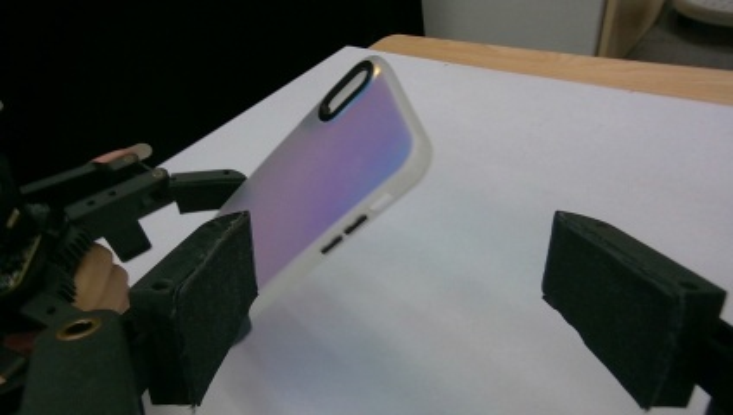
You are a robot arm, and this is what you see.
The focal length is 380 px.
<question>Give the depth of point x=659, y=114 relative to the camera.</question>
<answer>From where the picture was taken, point x=659, y=114 is about 318 millimeters away.</answer>
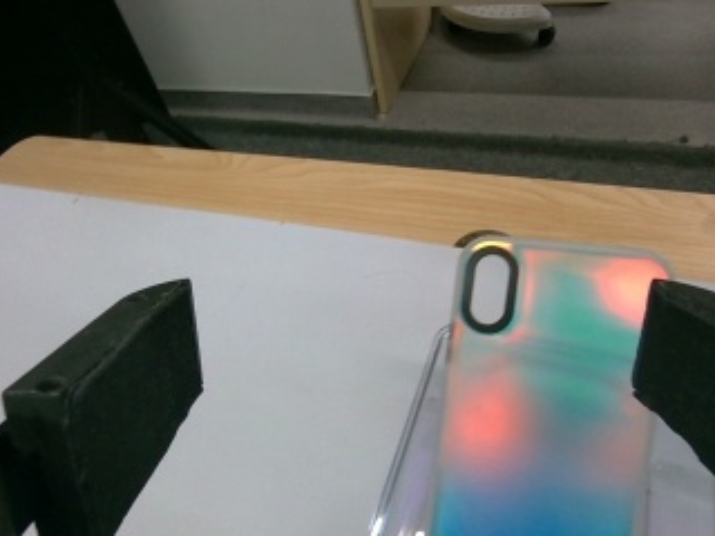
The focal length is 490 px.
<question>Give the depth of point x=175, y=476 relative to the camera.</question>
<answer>From where the picture was taken, point x=175, y=476 is about 252 millimeters away.</answer>
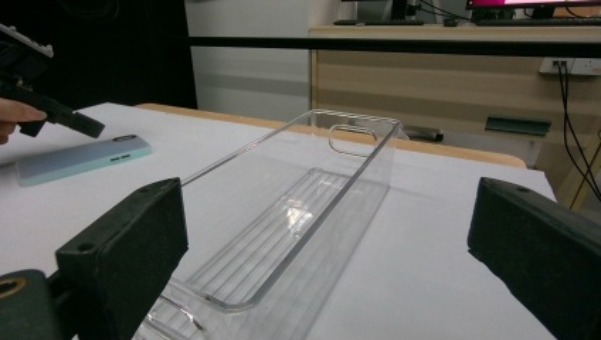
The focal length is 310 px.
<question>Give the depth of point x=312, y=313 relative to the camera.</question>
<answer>From where the picture was taken, point x=312, y=313 is about 179 millimeters away.</answer>
